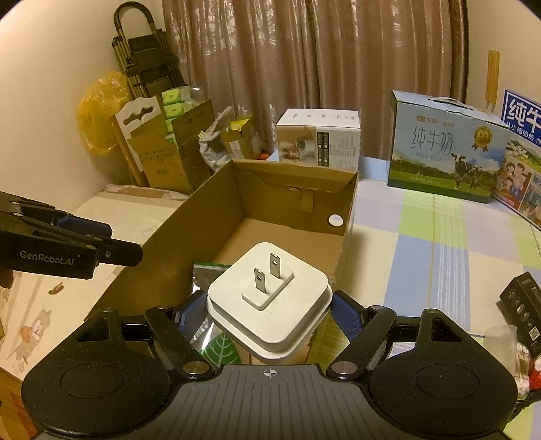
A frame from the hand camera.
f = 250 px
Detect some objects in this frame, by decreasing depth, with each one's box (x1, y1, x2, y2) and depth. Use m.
green tissue pack: [164, 103, 185, 119]; 1.197 m
green tissue pack: [162, 86, 191, 106]; 1.138 m
open brown cardboard box: [128, 101, 214, 194]; 1.066 m
open brown cardboard box: [220, 116, 262, 159]; 1.043 m
yellow plastic bag: [77, 71, 132, 156]; 0.985 m
white brown carton box: [276, 109, 361, 171]; 0.489 m
open brown cardboard box: [94, 160, 357, 315]; 0.412 m
blue green milk carton box: [388, 91, 510, 203]; 0.404 m

